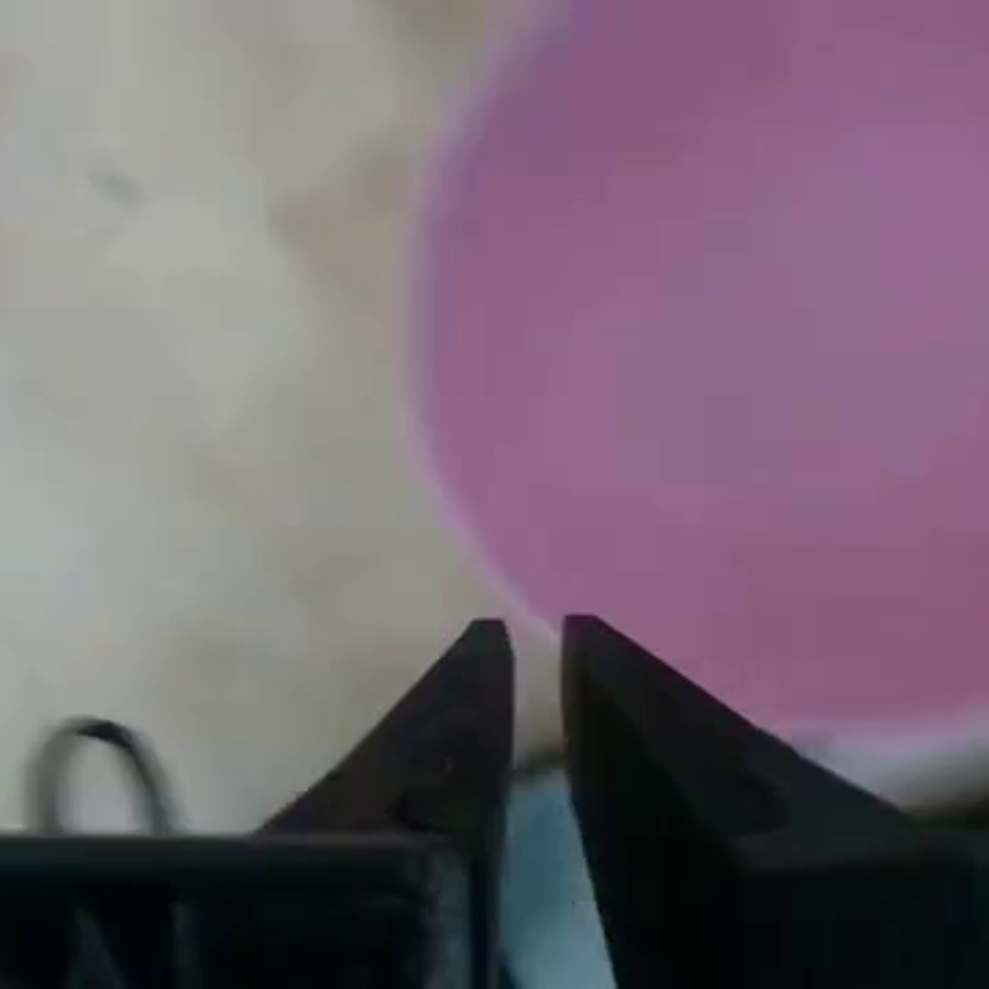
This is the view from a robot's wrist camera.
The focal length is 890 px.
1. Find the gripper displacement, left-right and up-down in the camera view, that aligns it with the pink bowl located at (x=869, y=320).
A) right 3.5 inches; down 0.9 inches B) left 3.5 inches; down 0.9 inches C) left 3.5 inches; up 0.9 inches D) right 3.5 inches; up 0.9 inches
D)
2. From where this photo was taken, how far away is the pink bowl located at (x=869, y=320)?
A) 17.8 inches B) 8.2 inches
B)
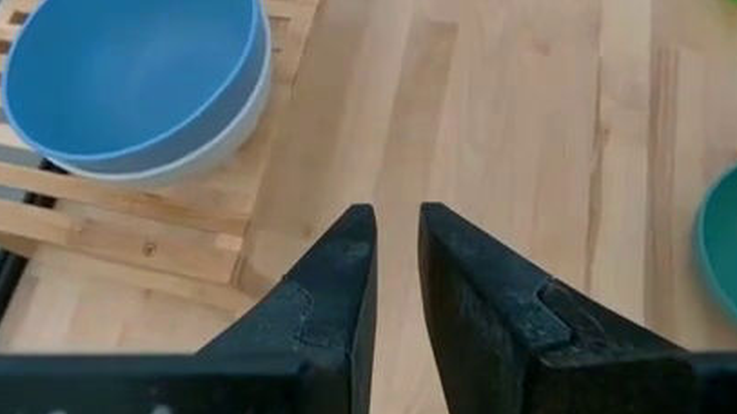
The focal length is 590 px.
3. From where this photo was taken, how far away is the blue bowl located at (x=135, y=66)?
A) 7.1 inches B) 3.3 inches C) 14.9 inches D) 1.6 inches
C)
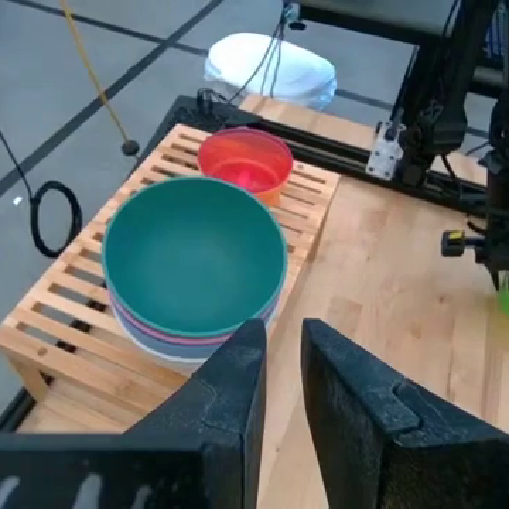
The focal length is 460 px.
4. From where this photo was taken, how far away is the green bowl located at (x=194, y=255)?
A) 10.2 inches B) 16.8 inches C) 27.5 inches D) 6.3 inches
B)
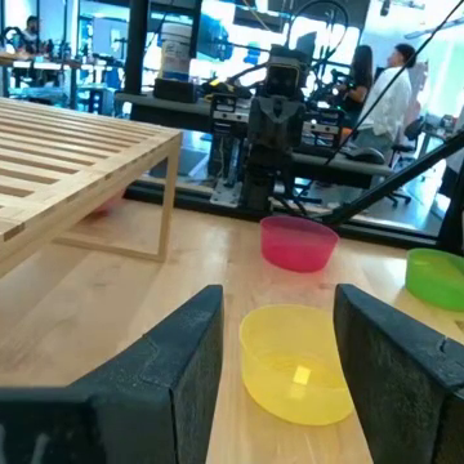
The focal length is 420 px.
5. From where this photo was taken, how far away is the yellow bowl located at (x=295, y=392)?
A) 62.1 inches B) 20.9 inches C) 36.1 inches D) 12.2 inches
D)
